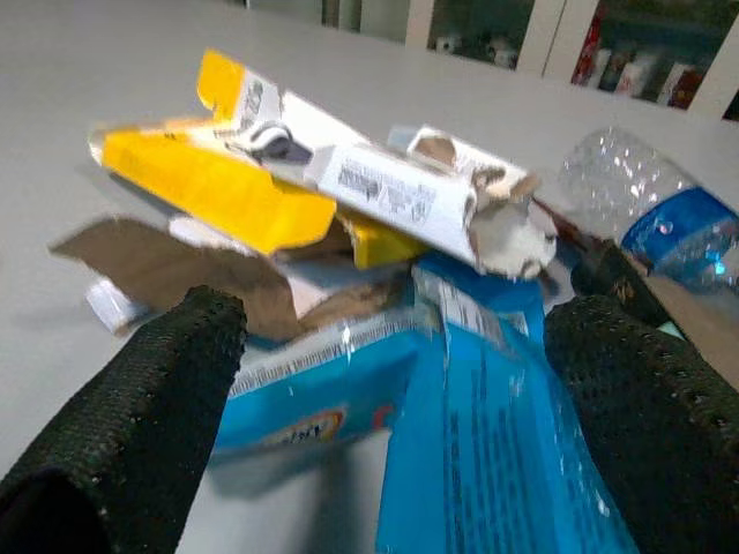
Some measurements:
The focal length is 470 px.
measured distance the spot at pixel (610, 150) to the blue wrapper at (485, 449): 190 millimeters
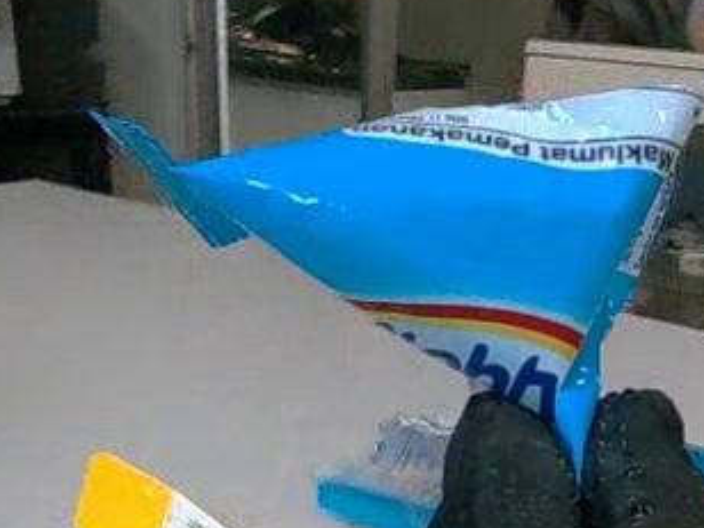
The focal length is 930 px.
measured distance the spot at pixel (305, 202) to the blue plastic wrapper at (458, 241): 17 millimeters
